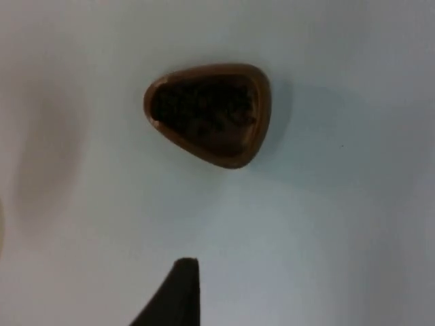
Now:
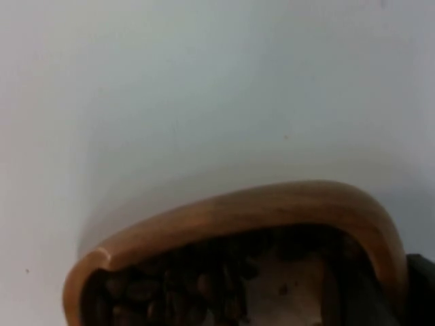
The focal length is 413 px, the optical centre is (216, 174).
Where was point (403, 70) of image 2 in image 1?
[305, 27]
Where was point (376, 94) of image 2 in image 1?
[293, 36]
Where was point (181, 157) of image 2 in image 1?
[212, 52]
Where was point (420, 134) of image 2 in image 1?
[309, 54]
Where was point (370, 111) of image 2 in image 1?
[290, 42]
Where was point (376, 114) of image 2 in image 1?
[292, 44]
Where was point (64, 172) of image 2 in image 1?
[164, 51]
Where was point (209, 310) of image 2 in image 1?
[213, 108]
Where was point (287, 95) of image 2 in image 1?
[259, 31]
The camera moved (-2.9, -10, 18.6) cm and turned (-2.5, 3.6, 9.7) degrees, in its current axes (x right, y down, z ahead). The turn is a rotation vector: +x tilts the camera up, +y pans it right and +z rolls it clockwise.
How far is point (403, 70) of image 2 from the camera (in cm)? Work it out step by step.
Same point in image 1: (305, 27)
Lens distortion: small
With the camera's turn undone = (305, 27) rotated by (2.5, -3.6, -9.7) degrees = (252, -3)
Disparity in x = 252 - 403 = -151 px
Pixels from centre = 252 - 216 = 36 px
Depth = (focal length * move right - pixels from centre * move ahead) / disparity = (413 * (-2.9) - 36 * 18.6) / (-151) = (-1197.7 - 669.6) / (-151) = -1867.3 / (-151) = 12.4 cm
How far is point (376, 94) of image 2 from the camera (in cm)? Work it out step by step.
Same point in image 1: (293, 36)
Lens distortion: small
With the camera's turn undone = (293, 36) rotated by (2.5, -3.6, -9.7) degrees = (242, 8)
Disparity in x = 242 - 376 = -134 px
Pixels from centre = 242 - 216 = 26 px
Depth = (focal length * move right - pixels from centre * move ahead) / disparity = (413 * (-2.9) - 26 * 18.6) / (-134) = (-1197.7 - 483.6) / (-134) = -1681.3 / (-134) = 12.5 cm
